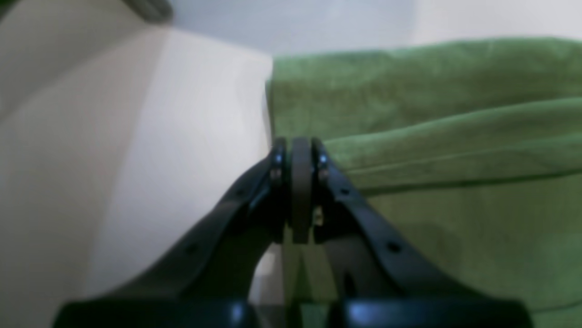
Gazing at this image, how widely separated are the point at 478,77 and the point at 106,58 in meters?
0.261

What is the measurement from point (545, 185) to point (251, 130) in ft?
0.586

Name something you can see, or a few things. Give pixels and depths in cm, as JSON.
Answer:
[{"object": "cloth", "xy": [454, 137], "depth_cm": 14.2}]

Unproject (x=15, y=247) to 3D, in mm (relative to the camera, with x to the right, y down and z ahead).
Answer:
(-209, 60, 179)

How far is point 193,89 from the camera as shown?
0.176 meters

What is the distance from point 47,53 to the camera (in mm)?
198

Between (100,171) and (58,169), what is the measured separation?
37 millimetres

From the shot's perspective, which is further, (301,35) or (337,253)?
(301,35)

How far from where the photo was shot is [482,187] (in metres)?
0.140

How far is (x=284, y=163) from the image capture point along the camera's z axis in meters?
0.104

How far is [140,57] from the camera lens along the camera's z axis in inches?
7.30

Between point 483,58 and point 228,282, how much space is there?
0.178m

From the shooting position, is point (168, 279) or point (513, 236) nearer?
point (168, 279)

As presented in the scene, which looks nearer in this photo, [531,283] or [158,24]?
[531,283]

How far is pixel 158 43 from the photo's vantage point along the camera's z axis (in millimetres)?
185

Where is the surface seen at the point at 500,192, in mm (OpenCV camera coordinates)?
(116, 15, 139)

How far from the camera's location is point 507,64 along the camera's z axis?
14.3 centimetres

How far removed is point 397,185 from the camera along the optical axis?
14.4 cm
